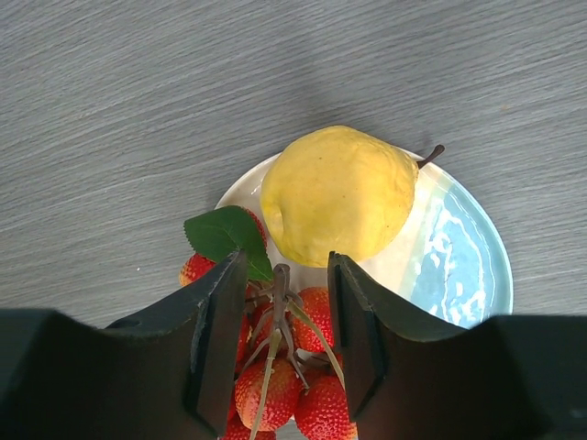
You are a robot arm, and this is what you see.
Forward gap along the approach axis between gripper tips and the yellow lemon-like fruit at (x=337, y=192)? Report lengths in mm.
Close to 29 mm.
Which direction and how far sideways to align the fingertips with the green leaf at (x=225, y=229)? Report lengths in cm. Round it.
Probably 4 cm left.
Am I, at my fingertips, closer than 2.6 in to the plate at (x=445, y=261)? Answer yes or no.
no
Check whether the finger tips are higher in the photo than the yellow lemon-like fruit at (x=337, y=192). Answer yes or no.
No.
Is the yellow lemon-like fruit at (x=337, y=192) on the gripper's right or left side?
It's right for the yellow lemon-like fruit at (x=337, y=192).
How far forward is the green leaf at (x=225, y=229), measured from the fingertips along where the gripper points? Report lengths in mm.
Around 42 mm to go.
